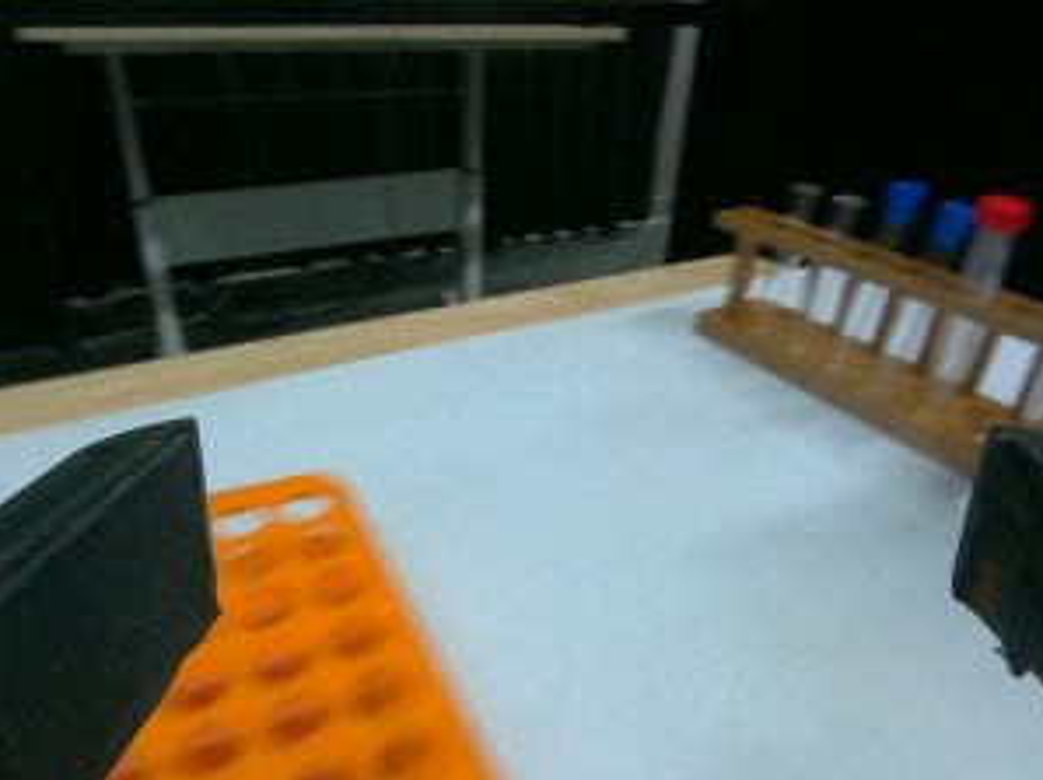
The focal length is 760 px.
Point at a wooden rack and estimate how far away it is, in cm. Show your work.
Position in the image: (936, 414)
Endpoints: (845, 407), (899, 251)
Apparent span = √((899 - 845)² + (407 - 251)²) = 165 px
Physical span ≈ 9.1 cm
Depth = focal length × physical span / apparent span = 760 × 9.1 / 165 = 41.9 cm
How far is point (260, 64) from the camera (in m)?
1.765
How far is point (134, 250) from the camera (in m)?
1.978
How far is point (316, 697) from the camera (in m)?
0.201
